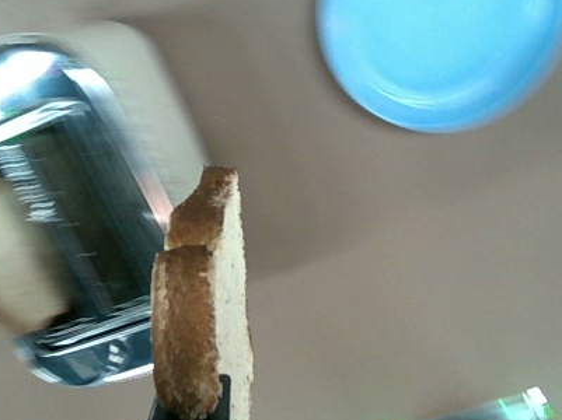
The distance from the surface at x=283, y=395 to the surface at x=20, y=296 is 37cm.
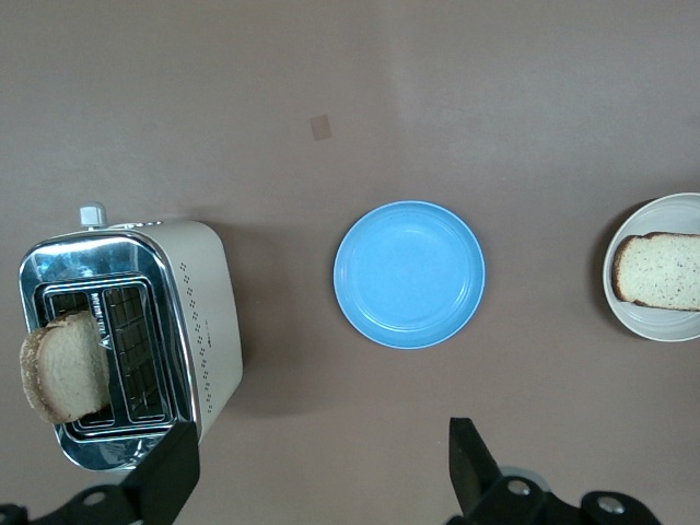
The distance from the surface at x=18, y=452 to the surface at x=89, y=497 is 73cm.
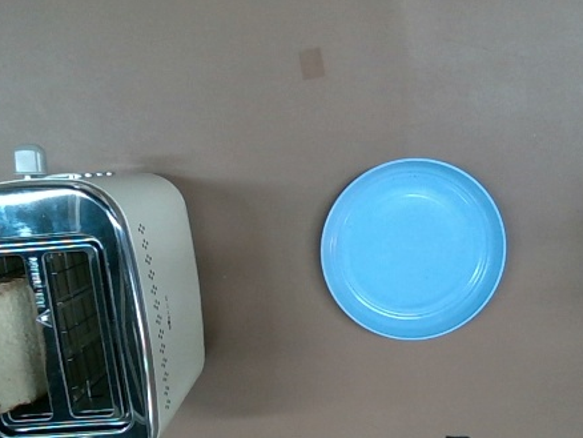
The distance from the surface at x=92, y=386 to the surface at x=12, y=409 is 6cm.
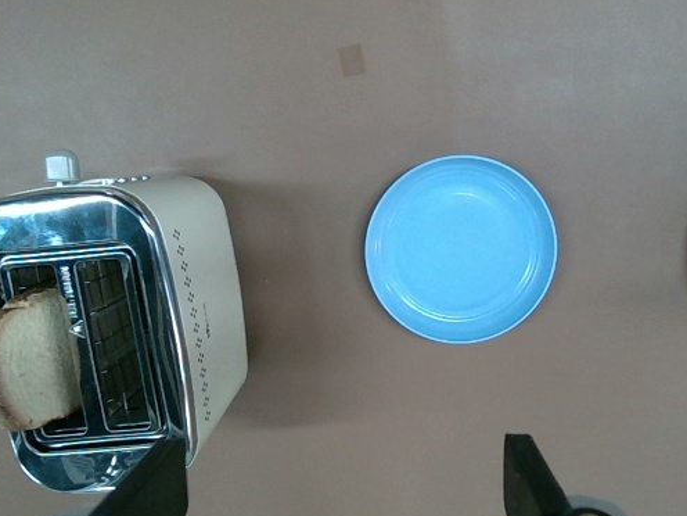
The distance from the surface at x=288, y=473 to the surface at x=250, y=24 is 50cm.
